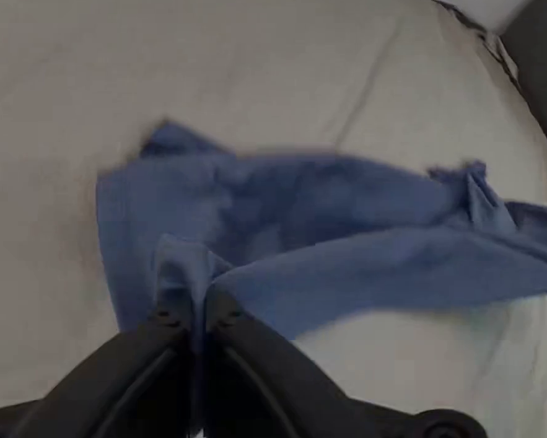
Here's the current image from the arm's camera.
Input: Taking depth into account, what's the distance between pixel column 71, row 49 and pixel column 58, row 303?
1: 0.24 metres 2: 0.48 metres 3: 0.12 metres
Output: 1
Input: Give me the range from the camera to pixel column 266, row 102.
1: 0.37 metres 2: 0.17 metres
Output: 1
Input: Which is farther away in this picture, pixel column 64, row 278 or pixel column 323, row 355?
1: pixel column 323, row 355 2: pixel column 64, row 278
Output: 1
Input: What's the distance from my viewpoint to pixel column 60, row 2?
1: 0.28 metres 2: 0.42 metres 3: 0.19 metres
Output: 1
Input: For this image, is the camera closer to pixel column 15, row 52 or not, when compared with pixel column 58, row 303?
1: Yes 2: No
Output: 2
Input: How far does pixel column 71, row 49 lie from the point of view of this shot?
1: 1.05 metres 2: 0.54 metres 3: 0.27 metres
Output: 3
